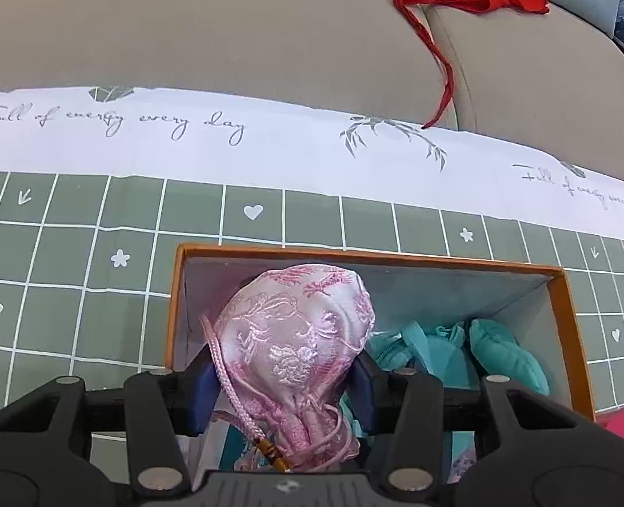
Prompt: How far does the orange-rimmed open box located at x=574, y=329 lie from the point of view of this shot in millimetres? Spell it out.
Response: one hundred eighty-seven millimetres

Prompt: From the camera's viewpoint, is the green grid-pattern cloth located at x=0, y=272 closer in than point x=542, y=21?
Response: yes

Prompt: Does the camera see point x=611, y=391 at a greater distance than point x=277, y=328?
Response: yes

Prompt: For point x=218, y=167 and point x=466, y=377, which is farther from the camera?
Response: point x=218, y=167

